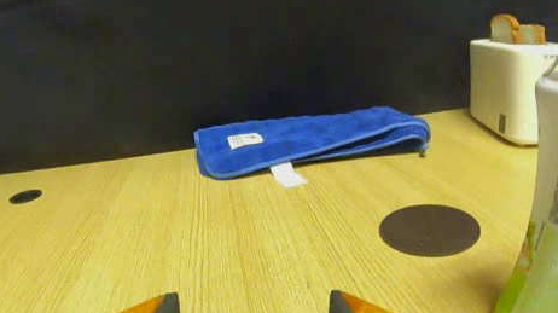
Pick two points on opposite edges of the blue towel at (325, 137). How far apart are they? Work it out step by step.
Actual span ≈ 35.5 cm
Opposite edges: (196, 155), (428, 124)
Span in the image = sqrt((428 - 196)^2 + (155 - 124)^2) = 234 px
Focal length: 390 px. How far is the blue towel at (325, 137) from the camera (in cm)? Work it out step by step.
Distance from the camera = focal length * actual span / span in the image = 390 * 35.5 / 234 = 59.2 cm
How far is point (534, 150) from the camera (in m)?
0.457
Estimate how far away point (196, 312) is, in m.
0.266
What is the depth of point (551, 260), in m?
0.141
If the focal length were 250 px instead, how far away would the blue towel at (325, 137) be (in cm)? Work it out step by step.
Distance from the camera = focal length * actual span / span in the image = 250 * 35.5 / 234 = 37.9 cm
